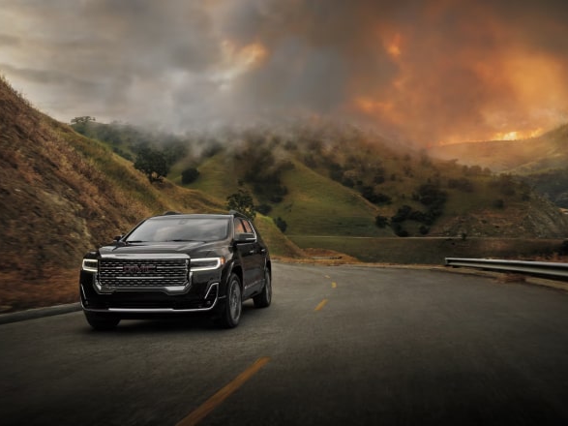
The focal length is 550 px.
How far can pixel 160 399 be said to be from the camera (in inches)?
187

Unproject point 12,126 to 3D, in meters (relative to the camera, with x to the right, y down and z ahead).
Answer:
(-12.18, -3.88, 24.43)

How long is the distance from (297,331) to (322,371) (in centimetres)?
274

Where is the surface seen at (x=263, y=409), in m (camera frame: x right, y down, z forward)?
(-0.16, 1.58, 4.46)

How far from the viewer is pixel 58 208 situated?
20.9 meters

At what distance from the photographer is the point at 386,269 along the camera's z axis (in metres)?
29.6

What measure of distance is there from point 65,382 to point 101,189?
27169 millimetres

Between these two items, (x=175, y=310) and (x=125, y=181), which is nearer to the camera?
(x=175, y=310)

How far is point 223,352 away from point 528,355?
3679 millimetres

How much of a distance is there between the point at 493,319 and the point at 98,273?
6.71 metres

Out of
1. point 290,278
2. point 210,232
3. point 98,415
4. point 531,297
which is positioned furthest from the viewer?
point 290,278

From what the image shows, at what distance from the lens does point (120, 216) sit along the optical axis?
31055mm

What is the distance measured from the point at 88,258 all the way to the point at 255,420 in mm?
5243

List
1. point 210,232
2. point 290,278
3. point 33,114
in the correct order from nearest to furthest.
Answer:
point 210,232, point 290,278, point 33,114

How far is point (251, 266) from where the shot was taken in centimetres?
1049

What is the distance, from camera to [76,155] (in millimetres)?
33035

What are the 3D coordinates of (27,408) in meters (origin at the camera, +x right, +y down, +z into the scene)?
(-2.12, 1.61, 4.52)

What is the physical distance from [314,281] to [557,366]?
1449 centimetres

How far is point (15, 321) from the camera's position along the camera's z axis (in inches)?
378

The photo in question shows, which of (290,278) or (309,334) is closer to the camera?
(309,334)

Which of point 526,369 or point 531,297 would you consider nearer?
point 526,369

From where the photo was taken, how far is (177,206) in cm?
7123

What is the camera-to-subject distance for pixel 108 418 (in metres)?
4.21
